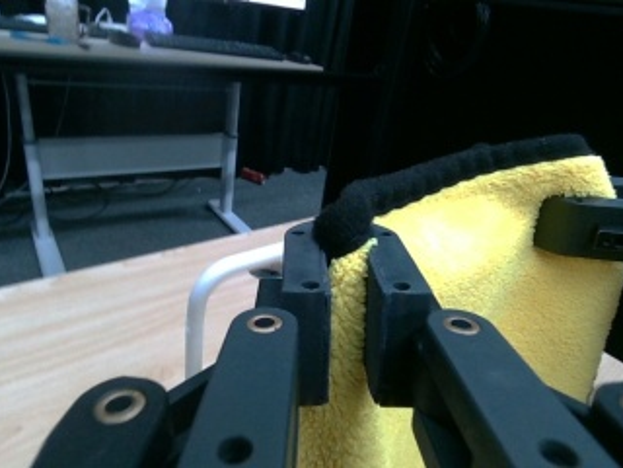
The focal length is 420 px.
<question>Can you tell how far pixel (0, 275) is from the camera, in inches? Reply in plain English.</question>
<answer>The depth of pixel (0, 275) is 52.0 in.</answer>
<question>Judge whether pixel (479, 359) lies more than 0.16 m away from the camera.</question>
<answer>no</answer>
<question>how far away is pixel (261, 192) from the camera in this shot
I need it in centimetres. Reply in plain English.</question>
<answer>The z-distance from the camera to pixel (261, 192) is 226.7 cm.</answer>
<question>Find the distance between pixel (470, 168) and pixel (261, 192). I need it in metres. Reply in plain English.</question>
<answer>The real-world distance between pixel (470, 168) and pixel (261, 192) is approximately 2.153 m.</answer>
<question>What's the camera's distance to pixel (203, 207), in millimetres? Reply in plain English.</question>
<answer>Measured from the camera, pixel (203, 207) is 1977 mm away.</answer>
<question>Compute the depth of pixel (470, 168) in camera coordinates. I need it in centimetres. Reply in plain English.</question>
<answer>Pixel (470, 168) lies at roughly 14.9 cm from the camera.</answer>
